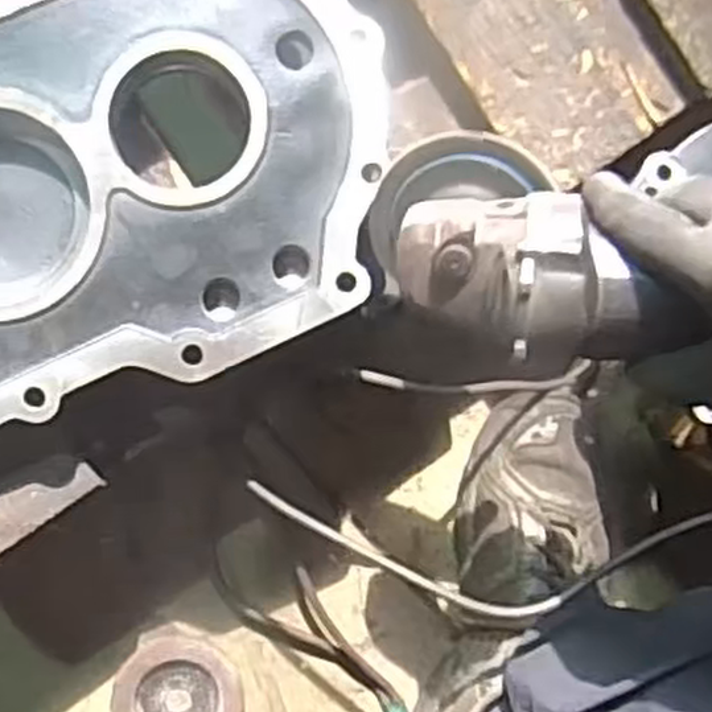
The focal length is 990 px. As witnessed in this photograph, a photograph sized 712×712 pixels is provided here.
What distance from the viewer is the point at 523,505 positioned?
659 millimetres

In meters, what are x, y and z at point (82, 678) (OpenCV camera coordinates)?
(-0.188, 0.220, 0.679)

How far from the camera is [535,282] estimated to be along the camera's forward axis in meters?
0.417

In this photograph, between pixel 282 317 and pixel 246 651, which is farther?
pixel 246 651

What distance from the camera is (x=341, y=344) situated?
2.305 ft

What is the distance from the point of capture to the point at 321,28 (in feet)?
1.671

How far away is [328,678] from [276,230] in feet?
1.138

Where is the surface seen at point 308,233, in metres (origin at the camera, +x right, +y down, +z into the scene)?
(-0.025, -0.064, 0.512)

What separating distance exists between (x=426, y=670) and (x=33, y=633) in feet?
0.892

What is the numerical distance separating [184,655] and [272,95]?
38.6 cm

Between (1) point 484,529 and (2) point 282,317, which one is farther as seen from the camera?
(1) point 484,529

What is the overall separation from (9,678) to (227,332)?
1.072 feet

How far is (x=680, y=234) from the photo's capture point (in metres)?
0.394

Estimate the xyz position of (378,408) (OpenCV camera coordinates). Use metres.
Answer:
(0.015, 0.037, 0.711)

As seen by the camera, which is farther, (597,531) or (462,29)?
(597,531)

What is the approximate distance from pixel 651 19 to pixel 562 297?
0.272 metres

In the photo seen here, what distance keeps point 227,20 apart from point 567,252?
0.721ft

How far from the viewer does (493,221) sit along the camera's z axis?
44.0cm

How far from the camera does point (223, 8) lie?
1.645ft

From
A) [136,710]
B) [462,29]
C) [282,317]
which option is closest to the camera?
[282,317]

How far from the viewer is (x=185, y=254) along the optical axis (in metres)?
0.503

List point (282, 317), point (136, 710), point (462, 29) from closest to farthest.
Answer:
1. point (282, 317)
2. point (462, 29)
3. point (136, 710)

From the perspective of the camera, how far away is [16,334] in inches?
19.51
